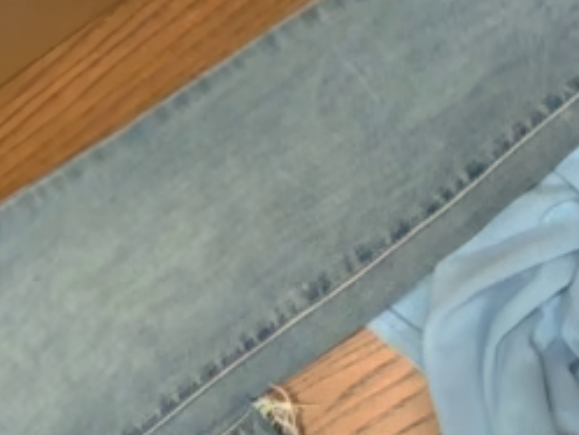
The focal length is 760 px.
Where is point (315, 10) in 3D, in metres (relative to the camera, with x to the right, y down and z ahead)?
(0.013, -0.110, 0.409)

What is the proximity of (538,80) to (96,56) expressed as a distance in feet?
0.814

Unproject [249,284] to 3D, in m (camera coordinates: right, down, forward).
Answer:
(-0.021, 0.036, 0.400)

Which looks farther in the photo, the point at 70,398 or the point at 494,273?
the point at 70,398

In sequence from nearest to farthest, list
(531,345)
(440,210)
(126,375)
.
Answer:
(531,345)
(440,210)
(126,375)

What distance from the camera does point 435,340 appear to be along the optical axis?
13.73 inches

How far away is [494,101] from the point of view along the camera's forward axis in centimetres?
37.3

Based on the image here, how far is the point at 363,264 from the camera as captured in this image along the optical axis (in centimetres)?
38.4

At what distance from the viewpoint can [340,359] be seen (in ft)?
1.257

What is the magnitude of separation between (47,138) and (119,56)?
2.56 inches

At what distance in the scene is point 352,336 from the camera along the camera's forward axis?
0.383 metres

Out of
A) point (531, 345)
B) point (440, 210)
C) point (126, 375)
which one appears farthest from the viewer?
point (126, 375)

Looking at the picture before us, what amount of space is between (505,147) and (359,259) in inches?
3.52

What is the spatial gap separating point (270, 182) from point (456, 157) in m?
0.098

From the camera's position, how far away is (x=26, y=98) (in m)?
0.457

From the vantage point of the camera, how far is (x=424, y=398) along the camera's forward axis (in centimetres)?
36.8

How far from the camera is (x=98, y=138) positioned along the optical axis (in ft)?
1.440

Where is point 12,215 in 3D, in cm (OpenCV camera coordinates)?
(-16.5, -0.1, 44.7)

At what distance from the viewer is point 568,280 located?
332 mm

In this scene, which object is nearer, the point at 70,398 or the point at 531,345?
the point at 531,345

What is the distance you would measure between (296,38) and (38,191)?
17.6 centimetres

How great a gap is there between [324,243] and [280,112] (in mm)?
75
